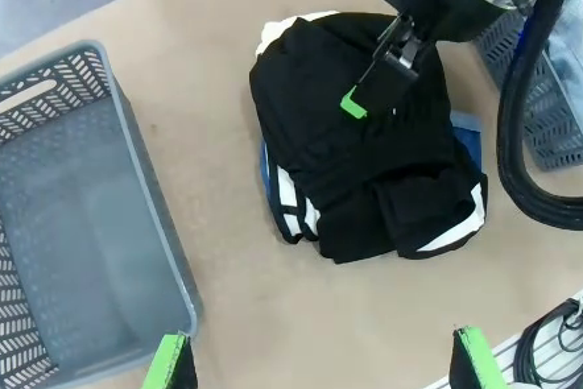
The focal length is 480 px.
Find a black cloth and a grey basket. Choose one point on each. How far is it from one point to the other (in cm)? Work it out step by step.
Black cloth: at (389, 179), depth: about 47.0 cm
Grey basket: at (77, 278), depth: about 49.6 cm
Offset in the image plane: about 36.4 cm
Depth offset = 49.6 - 47.0 = 2.6 cm
Distance = sqrt(offset in the image plane^2 + depth offset^2) = sqrt(36.4^2 + 2.6^2) = 36.5 cm
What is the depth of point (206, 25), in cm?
55.8
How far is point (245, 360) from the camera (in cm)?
50.5
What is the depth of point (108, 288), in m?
0.50
